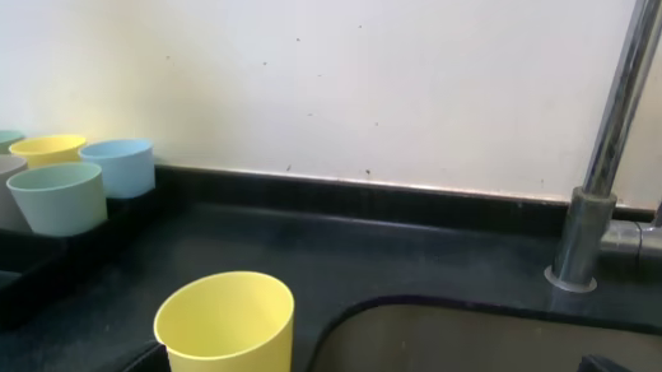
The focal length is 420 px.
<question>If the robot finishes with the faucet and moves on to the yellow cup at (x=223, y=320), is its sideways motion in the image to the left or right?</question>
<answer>Left.</answer>
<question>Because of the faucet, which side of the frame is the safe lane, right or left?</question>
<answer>Left.</answer>
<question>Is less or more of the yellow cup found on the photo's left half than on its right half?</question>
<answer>More.</answer>
